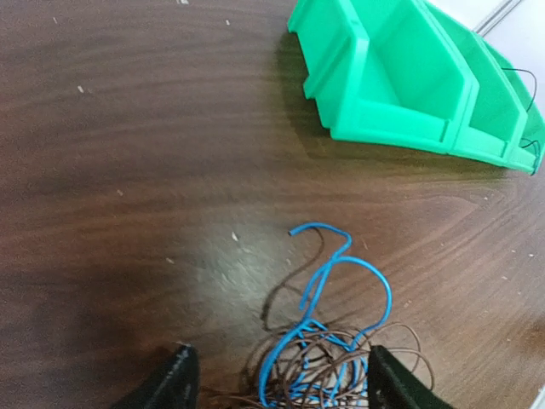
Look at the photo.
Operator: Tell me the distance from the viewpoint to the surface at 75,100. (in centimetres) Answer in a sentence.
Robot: The surface at 75,100 sits 15.2cm from the camera.
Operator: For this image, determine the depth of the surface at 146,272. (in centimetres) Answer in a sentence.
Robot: Along the camera's viewing axis, the surface at 146,272 is 13.8cm out.
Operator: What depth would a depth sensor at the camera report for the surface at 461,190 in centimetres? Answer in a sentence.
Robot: The range from the camera to the surface at 461,190 is 25.3cm.
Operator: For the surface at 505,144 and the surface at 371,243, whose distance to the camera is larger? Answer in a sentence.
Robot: Between the surface at 505,144 and the surface at 371,243, the more distant from the lens is the surface at 505,144.
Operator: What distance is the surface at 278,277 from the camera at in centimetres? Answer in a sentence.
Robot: In camera coordinates, the surface at 278,277 has a depth of 16.2cm.
